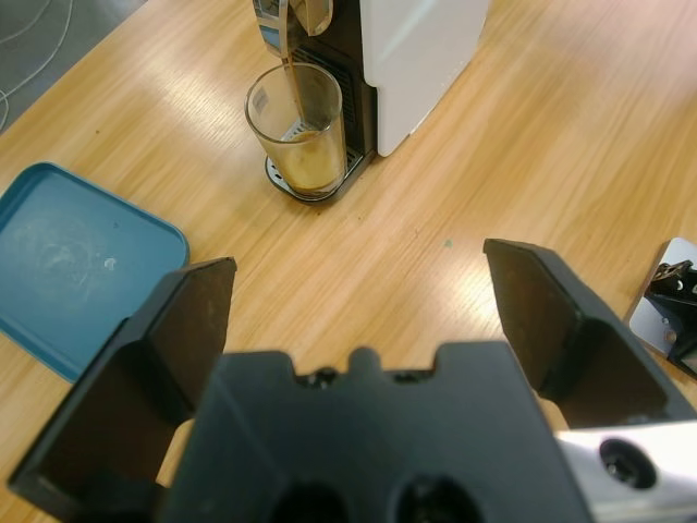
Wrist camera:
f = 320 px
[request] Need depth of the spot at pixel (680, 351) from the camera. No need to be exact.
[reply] Roughly 0.26 m.
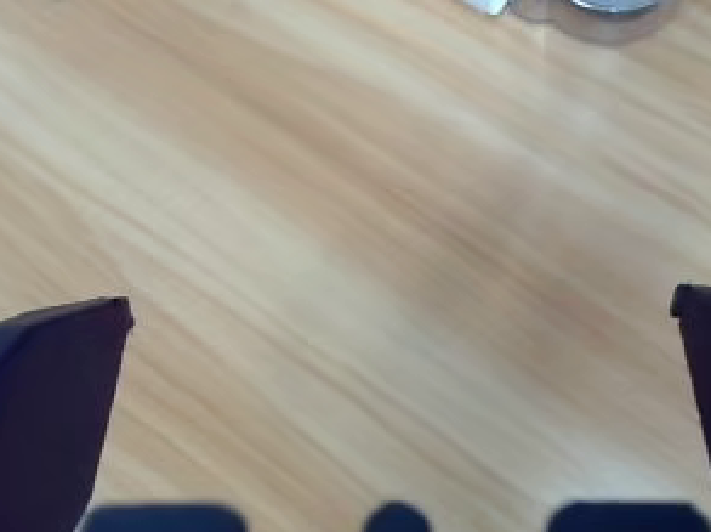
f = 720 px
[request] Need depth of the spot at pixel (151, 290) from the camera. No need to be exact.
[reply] Roughly 0.35 m.
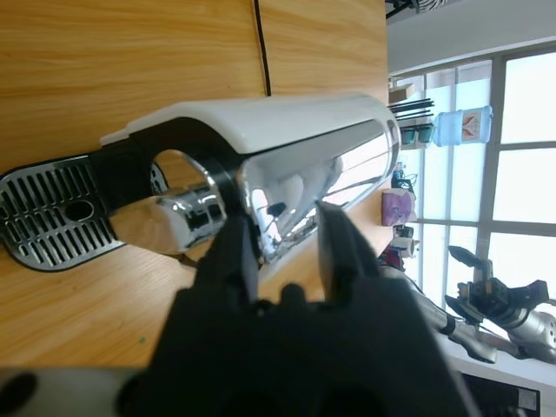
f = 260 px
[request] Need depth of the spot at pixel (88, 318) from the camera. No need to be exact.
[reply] Roughly 0.25 m.
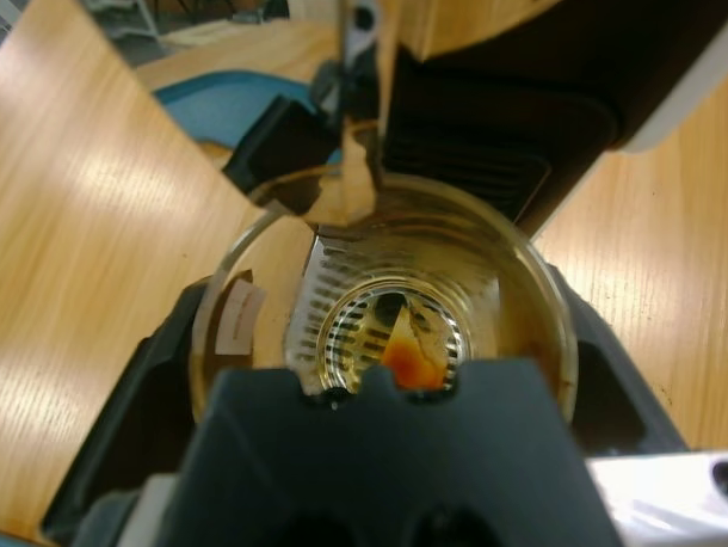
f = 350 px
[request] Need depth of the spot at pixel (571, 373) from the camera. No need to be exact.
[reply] Roughly 0.07 m.
